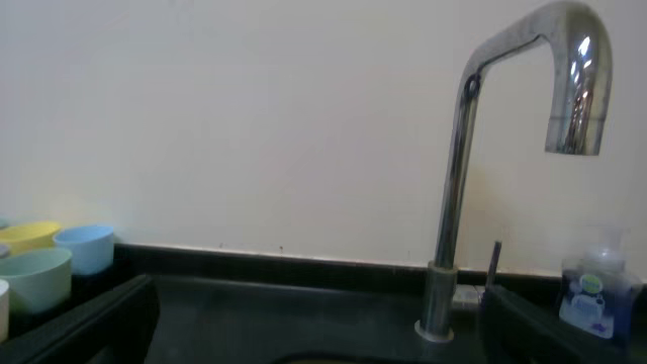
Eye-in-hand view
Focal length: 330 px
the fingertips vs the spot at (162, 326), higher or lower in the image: higher
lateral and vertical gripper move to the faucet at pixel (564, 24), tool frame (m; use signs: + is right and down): 0.134, -0.066
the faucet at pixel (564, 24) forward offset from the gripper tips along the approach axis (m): 0.135
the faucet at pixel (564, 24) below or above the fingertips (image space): above
